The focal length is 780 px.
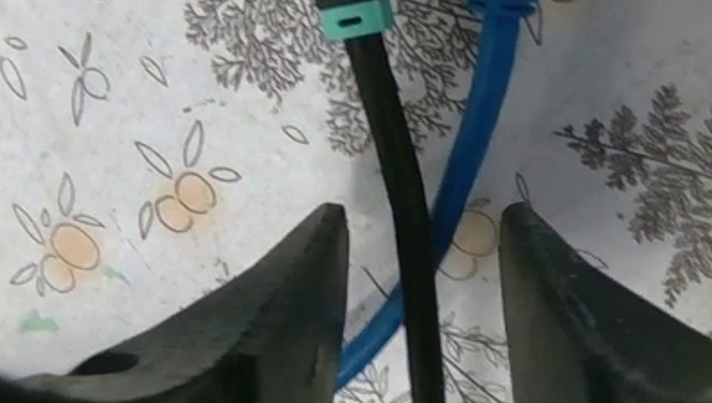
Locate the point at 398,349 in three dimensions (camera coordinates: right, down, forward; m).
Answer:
(0.010, 0.032, 0.172)

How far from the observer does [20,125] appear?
18.0 cm

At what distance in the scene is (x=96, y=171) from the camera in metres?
0.179

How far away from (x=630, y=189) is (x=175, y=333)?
90mm

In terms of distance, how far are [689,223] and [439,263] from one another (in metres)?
0.047

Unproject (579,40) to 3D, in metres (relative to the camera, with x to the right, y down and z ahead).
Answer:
(0.040, -0.029, 0.134)

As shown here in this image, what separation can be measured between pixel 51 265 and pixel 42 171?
0.079ft

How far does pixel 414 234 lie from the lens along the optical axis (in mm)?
139

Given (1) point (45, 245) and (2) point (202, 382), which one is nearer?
(2) point (202, 382)

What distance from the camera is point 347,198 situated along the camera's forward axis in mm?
162

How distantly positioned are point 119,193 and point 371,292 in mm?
61

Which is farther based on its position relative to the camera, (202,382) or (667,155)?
(667,155)

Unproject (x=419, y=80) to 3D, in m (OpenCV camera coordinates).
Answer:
(0.012, -0.023, 0.147)

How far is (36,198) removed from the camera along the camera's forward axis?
0.615ft

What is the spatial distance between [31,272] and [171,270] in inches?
1.52

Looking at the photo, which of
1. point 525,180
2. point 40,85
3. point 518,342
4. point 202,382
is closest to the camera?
point 202,382

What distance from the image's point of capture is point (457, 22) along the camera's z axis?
0.140 m

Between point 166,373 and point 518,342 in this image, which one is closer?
point 166,373

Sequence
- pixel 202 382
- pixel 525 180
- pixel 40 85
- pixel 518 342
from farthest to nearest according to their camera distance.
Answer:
pixel 40 85 > pixel 525 180 > pixel 518 342 > pixel 202 382

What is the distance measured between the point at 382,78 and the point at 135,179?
0.071 meters

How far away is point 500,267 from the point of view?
0.154 meters

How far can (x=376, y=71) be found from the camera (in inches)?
5.12

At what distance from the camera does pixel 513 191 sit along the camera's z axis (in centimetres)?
15.0
